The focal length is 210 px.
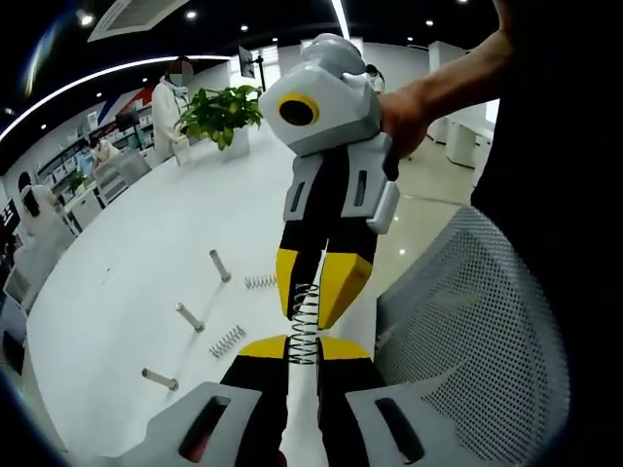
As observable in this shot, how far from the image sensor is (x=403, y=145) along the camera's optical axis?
163 mm

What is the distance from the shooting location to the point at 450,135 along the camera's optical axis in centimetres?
252.3

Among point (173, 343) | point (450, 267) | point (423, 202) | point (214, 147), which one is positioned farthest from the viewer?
point (423, 202)

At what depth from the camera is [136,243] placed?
15.72 inches

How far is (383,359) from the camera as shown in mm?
214

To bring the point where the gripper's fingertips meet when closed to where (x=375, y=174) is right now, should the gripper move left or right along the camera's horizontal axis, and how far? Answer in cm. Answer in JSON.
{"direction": "right", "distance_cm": 3.9}

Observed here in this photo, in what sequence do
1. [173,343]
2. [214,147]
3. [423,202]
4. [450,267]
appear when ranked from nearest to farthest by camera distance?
[450,267] < [173,343] < [214,147] < [423,202]

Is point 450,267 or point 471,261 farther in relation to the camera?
point 450,267

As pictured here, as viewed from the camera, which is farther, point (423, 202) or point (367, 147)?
point (423, 202)

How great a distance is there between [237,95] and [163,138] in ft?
3.147

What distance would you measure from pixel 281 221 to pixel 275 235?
0.044 m

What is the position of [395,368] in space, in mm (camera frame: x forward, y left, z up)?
(190, -104, -146)

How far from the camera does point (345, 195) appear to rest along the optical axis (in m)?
0.155

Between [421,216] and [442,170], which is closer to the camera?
[421,216]

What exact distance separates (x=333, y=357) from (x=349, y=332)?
6.44 inches

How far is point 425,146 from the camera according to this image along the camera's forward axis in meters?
3.341

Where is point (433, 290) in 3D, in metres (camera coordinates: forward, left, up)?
(0.177, -0.130, -0.049)

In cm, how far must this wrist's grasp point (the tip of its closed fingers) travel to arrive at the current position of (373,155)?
12.3

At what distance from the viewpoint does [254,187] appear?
53.1 cm

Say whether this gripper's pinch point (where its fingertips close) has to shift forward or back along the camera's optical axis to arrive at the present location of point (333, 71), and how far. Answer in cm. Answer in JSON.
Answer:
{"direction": "back", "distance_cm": 1.8}

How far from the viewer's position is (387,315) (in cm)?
23.5

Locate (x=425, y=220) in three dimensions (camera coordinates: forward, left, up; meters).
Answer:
(1.635, -1.085, 0.202)

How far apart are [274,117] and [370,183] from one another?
79 millimetres

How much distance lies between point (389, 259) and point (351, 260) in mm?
1380

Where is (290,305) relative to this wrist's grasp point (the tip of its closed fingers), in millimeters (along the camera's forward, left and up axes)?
(16, 14, 17)

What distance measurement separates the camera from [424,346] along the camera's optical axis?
167 mm

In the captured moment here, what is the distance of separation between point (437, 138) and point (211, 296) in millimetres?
4885
